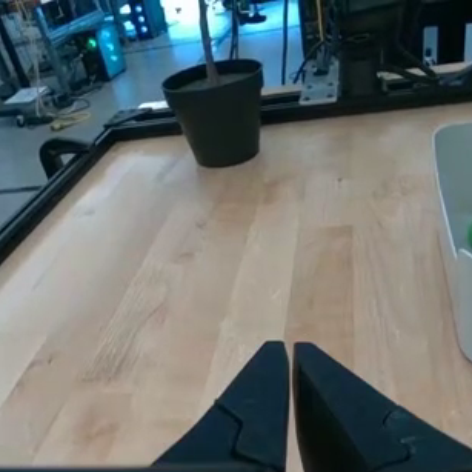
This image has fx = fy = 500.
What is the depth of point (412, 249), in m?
0.40
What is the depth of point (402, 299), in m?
0.36
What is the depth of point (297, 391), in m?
0.09
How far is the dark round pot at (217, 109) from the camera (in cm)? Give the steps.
True size: about 9.4 cm
Edge pixels: (179, 122), (258, 106)
Apparent size = sqrt((258 - 179)^2 + (122 - 106)^2) = 81 px
Depth = focal length * true size / apparent size = 500 * 9.4 / 81 = 58.0 cm
